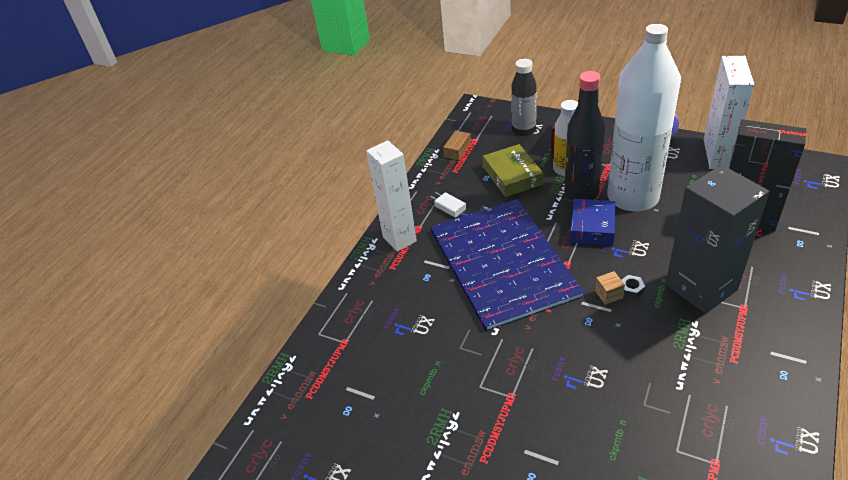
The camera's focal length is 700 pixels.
From the lens, the plug at (449,204) is about one hundred twenty-two centimetres away.
From the lens, the block at (609,287) is about one hundred three centimetres away.
From the lens, the box at (727,109) is about one hundred fifteen centimetres away.
Between the spot at (539,42) and the spot at (587,199), the one that comes first in depth is the spot at (587,199).
The box at (727,109) lies at a distance from the plug at (449,204) of about forty-eight centimetres.
In camera coordinates, the book at (505,264) has a depth of one hundred eleven centimetres.
The spot at (587,199) and the block at (609,287) are twenty-three centimetres apart.
